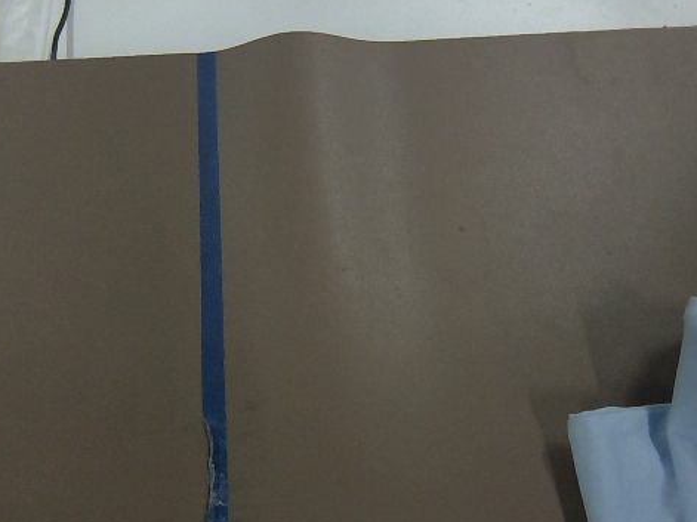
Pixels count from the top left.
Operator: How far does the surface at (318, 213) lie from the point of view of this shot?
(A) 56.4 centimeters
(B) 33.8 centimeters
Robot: B
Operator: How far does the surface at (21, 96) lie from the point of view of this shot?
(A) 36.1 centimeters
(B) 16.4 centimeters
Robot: A
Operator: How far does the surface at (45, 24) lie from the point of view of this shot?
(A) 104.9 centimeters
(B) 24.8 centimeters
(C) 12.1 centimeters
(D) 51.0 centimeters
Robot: D
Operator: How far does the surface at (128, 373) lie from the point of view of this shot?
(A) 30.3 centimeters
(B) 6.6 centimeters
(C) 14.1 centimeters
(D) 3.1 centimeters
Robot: A
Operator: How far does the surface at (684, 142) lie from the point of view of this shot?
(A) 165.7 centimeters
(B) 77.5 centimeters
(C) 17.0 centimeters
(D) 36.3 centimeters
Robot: D
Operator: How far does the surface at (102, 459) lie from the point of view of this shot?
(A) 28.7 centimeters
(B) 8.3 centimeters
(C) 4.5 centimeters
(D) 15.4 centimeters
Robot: A
